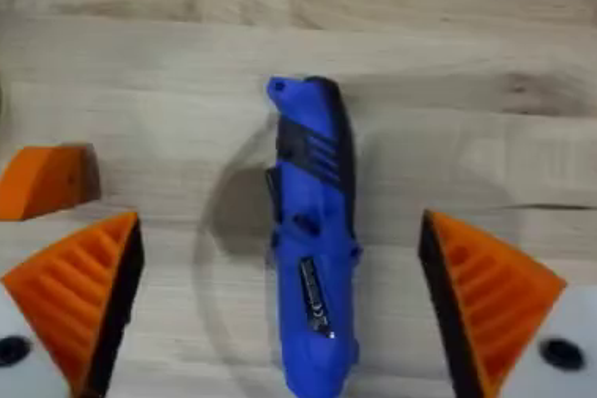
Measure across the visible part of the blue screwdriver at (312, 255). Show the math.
Real span: about 5.2 cm
Edges: (274, 258), (359, 253)
Apparent span = sqrt((359 - 274)^2 + (258 - 253)^2) = 85 px
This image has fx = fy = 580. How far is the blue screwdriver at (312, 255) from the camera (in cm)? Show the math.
Distance from the camera = focal length * real span / apparent span = 580 * 5.2 / 85 = 35.5 cm
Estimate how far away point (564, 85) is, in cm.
36.5
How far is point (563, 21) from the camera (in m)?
0.362
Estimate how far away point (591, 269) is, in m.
0.374
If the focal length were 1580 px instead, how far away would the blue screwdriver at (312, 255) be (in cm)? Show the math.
Distance from the camera = focal length * real span / apparent span = 1580 * 5.2 / 85 = 96.7 cm
